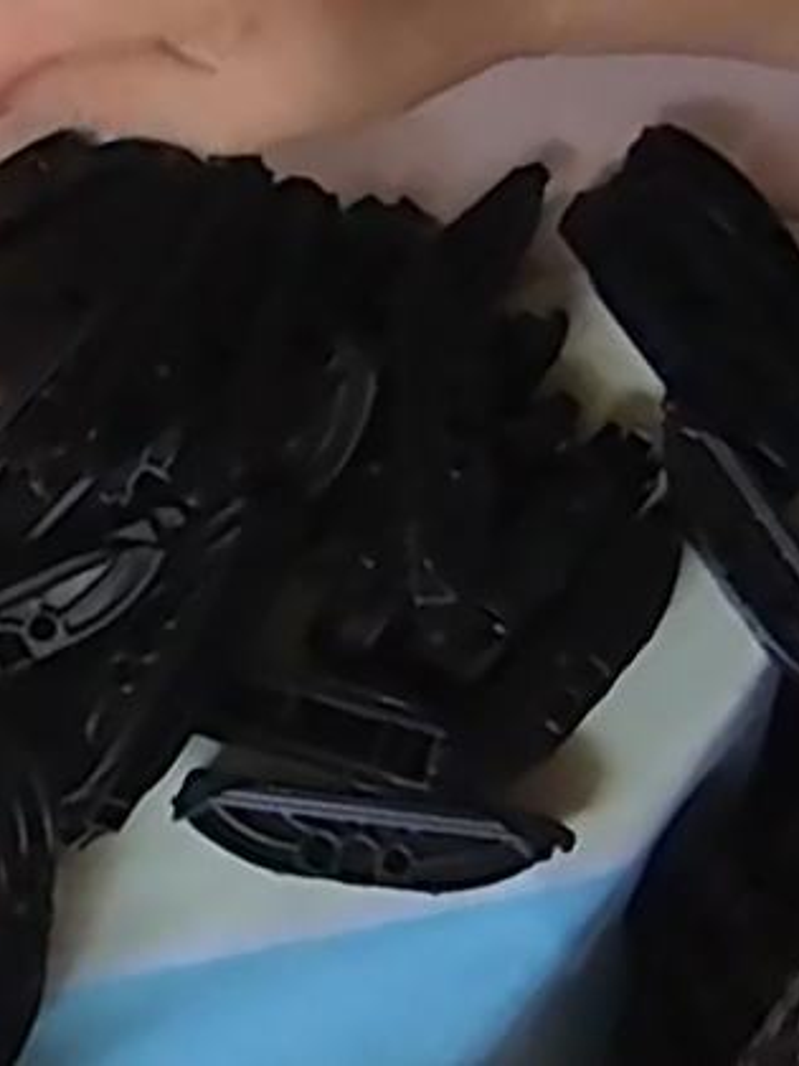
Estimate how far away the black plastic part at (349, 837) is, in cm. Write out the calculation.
Edges: (171, 802), (570, 850)
Physical size ~ 8.3 cm
Size in the image = sqrt((570 - 171)**2 + (850 - 802)**2) = 402 px
Focal length ~ 1610 px
Depth = focal length * physical size / size in the image = 1610 * 8.3 / 402 = 33.2 cm
